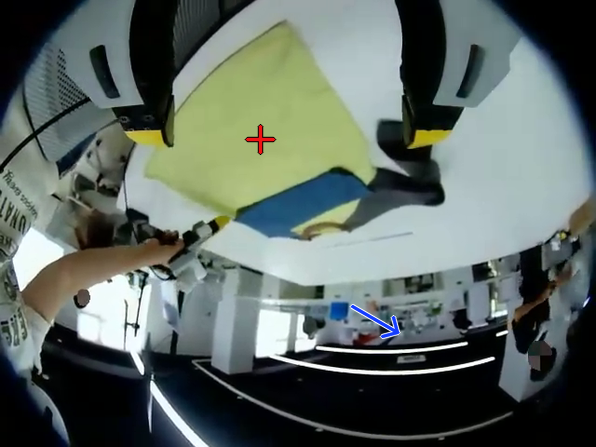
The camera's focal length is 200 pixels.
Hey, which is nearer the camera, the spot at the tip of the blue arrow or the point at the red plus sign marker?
the point at the red plus sign marker
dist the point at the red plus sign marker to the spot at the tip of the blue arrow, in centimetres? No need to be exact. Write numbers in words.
six hundred fifty-seven centimetres
